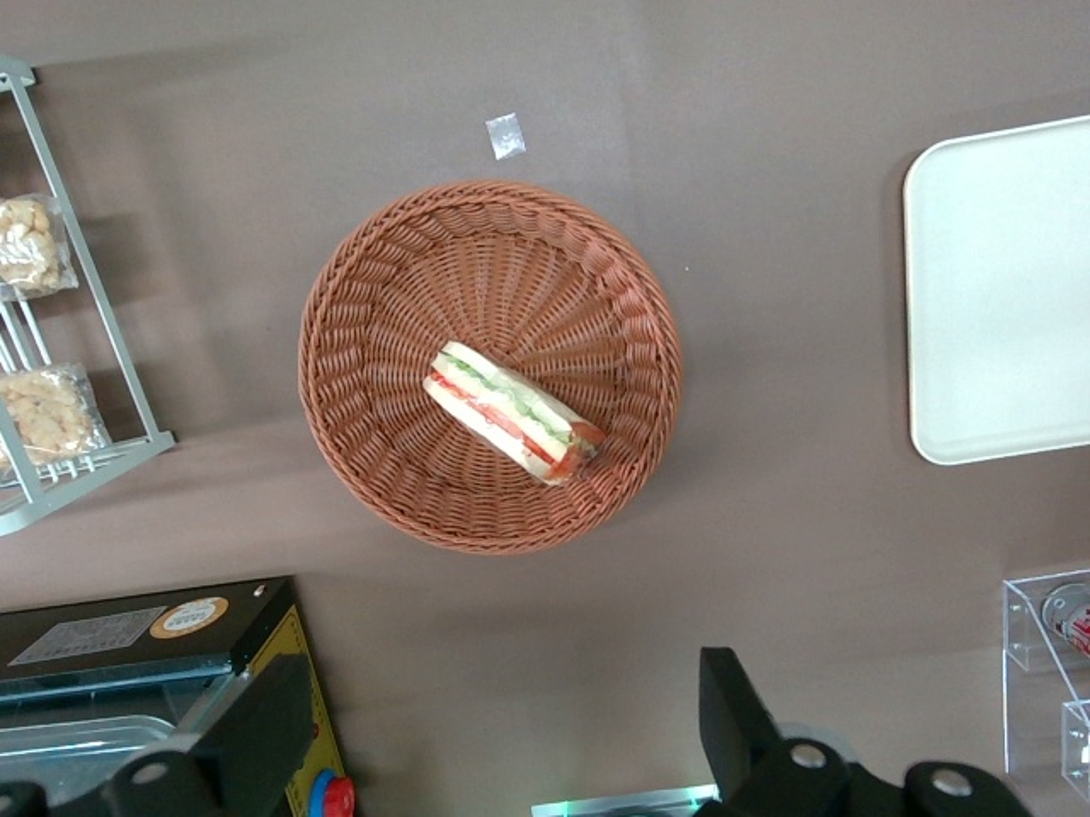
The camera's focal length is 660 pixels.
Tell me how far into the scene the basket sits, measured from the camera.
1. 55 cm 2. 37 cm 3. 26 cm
1
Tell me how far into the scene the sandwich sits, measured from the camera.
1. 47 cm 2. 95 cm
1
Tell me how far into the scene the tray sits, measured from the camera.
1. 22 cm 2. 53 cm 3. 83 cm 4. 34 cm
2
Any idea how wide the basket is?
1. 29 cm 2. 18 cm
1
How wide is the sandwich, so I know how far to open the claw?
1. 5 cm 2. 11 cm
1
